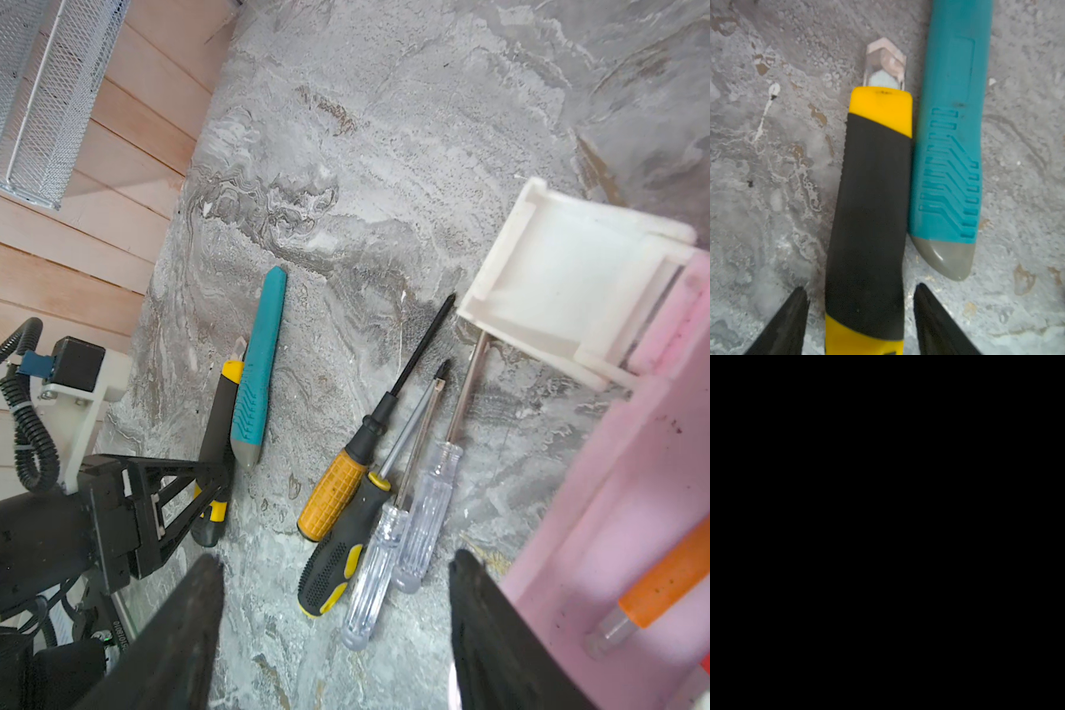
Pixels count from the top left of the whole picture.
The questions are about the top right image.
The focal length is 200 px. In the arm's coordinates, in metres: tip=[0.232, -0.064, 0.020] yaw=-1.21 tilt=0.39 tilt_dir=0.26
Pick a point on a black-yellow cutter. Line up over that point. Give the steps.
Black-yellow cutter: pixel (870, 200)
Going straight down, the gripper lands at: (858, 298)
Error right in the picture ≈ 0.006 m
Error up in the picture ≈ 0.044 m
Picture right, in the arm's axes = (cos(yaw), sin(yaw)) = (cos(-1.21), sin(-1.21)) = (0.353, -0.936)
Picture up, in the arm's axes = (-sin(yaw), cos(yaw)) = (0.936, 0.353)
Move = error right × picture right + error up × picture up = 0.006 × (0.353, -0.936) + 0.044 × (0.936, 0.353) = (0.043, 0.010) m
Target = tip + move = (0.232, -0.064) + (0.043, 0.010) = (0.275, -0.054) m
Length of the move = √(0.043² + 0.010²) = 0.044 m
Already lined up (within 0.02 m)? 0.044 ≥ 0.02, so no
